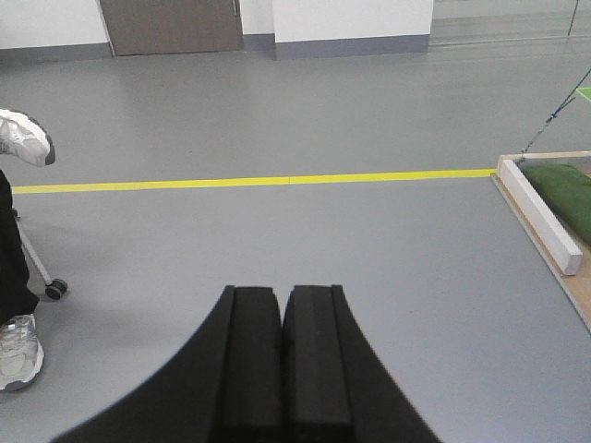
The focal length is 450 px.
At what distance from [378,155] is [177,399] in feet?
6.203

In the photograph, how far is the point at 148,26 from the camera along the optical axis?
10.458 feet

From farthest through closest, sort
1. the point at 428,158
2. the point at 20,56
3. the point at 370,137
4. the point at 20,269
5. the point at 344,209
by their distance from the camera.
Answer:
the point at 20,56
the point at 370,137
the point at 428,158
the point at 344,209
the point at 20,269

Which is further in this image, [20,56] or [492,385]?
[20,56]

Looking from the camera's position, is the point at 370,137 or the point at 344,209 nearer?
the point at 344,209

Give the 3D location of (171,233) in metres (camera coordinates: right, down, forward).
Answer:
(-0.392, 0.117, 1.579)

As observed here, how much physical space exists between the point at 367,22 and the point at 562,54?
45.55 inches

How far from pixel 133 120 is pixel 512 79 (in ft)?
6.637

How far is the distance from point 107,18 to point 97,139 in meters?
1.367

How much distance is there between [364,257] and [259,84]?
1.577m

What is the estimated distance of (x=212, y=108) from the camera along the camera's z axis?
2.448 metres

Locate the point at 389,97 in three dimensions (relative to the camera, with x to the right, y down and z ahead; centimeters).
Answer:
(54.6, -53.7, 239.0)

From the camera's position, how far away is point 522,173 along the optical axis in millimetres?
1555

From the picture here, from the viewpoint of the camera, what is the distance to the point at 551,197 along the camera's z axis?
1.478 meters

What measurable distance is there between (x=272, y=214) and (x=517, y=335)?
2.751ft

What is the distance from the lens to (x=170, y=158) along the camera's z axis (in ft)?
6.668

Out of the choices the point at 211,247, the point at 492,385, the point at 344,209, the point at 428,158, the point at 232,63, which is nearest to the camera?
the point at 492,385

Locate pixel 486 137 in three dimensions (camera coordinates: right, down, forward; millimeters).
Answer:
(862, -266, 1966)

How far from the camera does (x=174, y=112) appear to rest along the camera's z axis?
8.040ft

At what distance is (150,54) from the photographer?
10.836ft

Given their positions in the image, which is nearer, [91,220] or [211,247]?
[211,247]

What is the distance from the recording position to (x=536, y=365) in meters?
1.074

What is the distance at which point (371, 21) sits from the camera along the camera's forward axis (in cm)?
283.6
